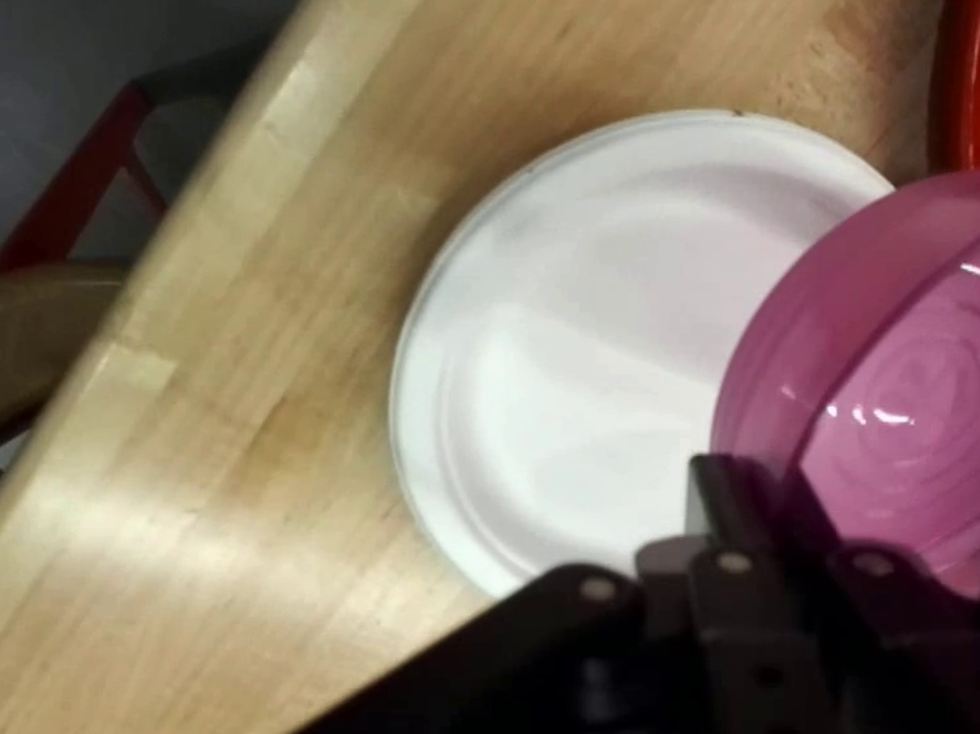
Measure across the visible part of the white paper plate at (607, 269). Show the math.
Real size ~ 13.7 cm
Edge pixels: (454, 563), (731, 112)
Size in the image = sqrt((731 - 454)**2 + (563 - 112)**2) = 529 px
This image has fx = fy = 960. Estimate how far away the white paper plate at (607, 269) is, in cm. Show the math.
Distance from the camera = focal length * real size / size in the image = 960 * 13.7 / 529 = 24.9 cm
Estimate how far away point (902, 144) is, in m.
0.250
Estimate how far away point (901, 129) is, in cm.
24.8
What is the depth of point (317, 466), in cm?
26.8
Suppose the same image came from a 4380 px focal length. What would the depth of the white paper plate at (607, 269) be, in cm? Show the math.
Distance from the camera = focal length * real size / size in the image = 4380 * 13.7 / 529 = 113.4 cm
